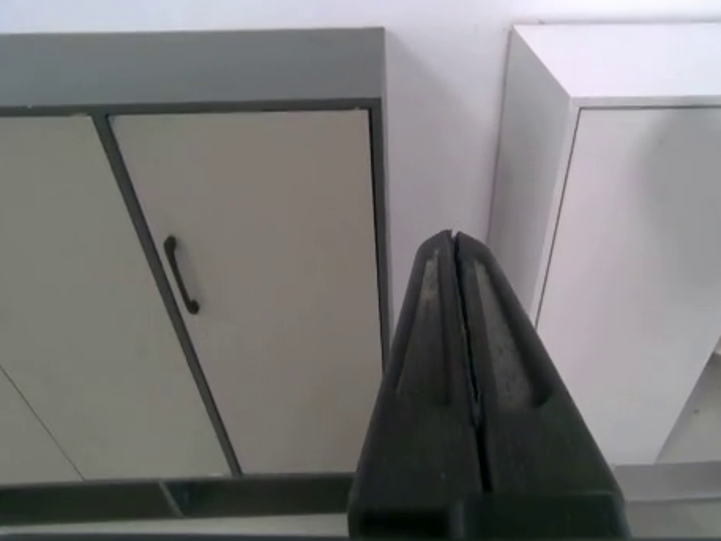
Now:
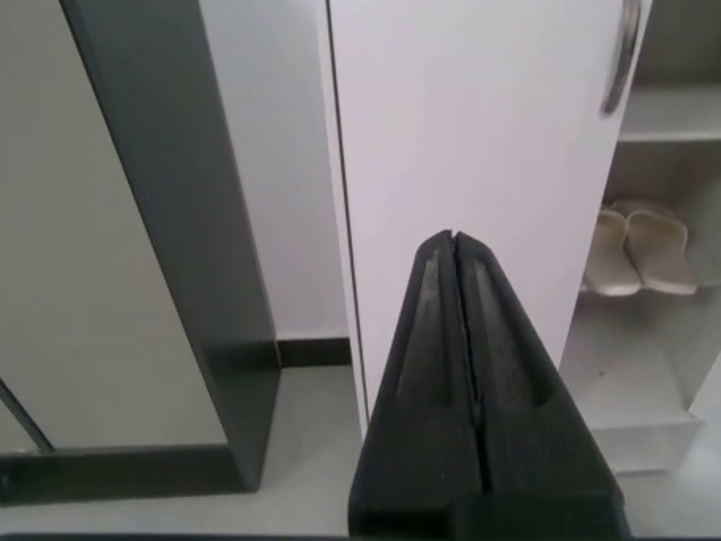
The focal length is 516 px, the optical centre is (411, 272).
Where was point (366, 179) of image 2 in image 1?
[564, 277]
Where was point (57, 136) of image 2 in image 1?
[334, 246]
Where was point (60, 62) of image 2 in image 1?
[355, 197]
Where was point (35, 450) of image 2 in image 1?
[228, 474]
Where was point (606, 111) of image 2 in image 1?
out of view
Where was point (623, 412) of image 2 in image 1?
[720, 448]
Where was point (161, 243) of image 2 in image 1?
[386, 320]
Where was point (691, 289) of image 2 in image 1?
out of view
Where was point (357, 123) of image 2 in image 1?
[568, 240]
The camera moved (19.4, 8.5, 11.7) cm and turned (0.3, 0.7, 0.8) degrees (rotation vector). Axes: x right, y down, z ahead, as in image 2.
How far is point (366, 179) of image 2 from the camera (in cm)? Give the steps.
In image 1: (564, 277)
Lens distortion: small
Corrected for the turn = (564, 277) rotated by (-0.3, -0.7, -0.8) degrees = (557, 278)
Shift in x = 557 - 366 = 191 px
Pixels from centre = 557 - 411 = 146 px
Depth = (focal length * move right - pixels from centre * move ahead) / shift = (516 * 19.4 - 146 * 11.7) / 191 = (10010.4 - 1708.2) / 191 = 8302.2 / 191 = 43.5 cm
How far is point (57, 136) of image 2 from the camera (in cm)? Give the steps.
In image 1: (334, 246)
Lens distortion: small
Corrected for the turn = (334, 246) rotated by (-0.3, -0.7, -0.8) degrees = (327, 250)
Shift in x = 327 - 57 = 270 px
Pixels from centre = 327 - 411 = -84 px
Depth = (focal length * move right - pixels from centre * move ahead) / shift = (516 * 19.4 - (-84) * 11.7) / 270 = (10010.4 - (-982.8)) / 270 = 10993.2 / 270 = 40.7 cm
